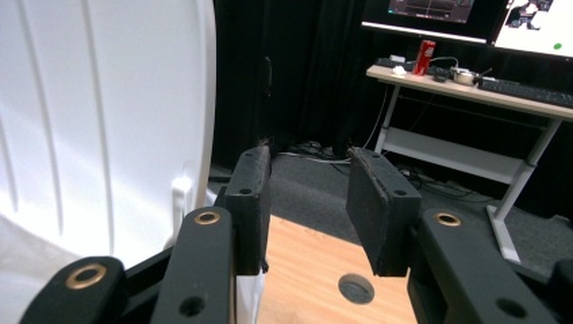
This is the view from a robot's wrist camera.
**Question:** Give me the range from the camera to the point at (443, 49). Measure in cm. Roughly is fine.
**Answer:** 151 centimeters

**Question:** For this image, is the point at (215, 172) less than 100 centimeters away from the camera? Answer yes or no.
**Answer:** No

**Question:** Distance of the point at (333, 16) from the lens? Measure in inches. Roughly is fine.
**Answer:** 71 inches

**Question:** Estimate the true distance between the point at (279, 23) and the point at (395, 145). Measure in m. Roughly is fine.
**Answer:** 0.93 meters

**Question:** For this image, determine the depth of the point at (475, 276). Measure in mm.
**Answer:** 53 millimeters

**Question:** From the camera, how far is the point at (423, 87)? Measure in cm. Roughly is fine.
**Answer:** 118 centimeters

